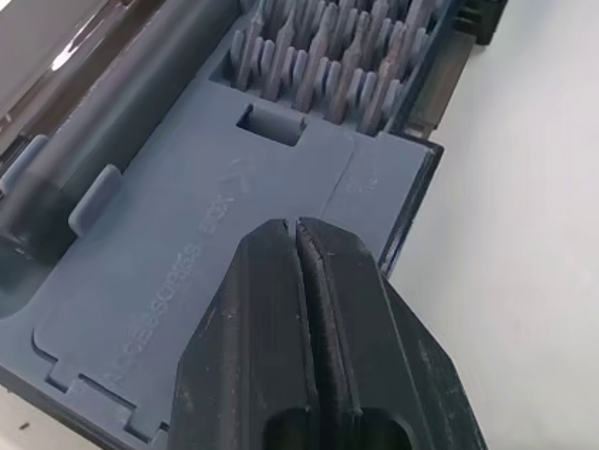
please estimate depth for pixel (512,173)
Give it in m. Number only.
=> 0.130
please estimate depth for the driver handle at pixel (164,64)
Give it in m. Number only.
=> 0.119
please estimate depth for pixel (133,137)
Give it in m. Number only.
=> 0.115
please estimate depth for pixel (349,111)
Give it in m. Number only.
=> 0.125
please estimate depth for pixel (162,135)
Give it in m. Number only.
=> 0.119
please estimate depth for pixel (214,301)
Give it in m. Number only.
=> 0.076
